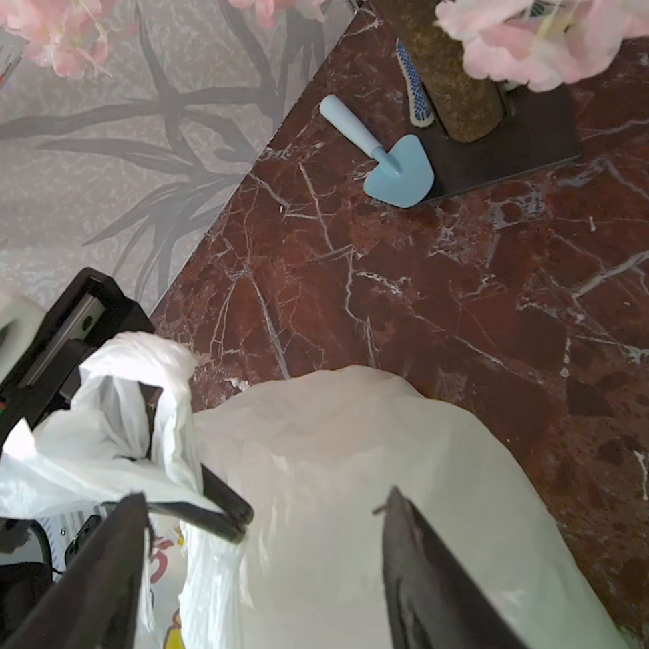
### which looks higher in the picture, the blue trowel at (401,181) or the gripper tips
The blue trowel at (401,181) is higher in the picture.

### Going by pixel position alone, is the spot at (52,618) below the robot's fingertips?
Yes.

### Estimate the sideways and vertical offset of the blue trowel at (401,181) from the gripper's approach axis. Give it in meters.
To center the blue trowel at (401,181) on the tool axis, the gripper moves 0.146 meters right and 0.057 meters down.

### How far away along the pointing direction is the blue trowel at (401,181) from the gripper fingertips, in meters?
Still 0.397 meters.

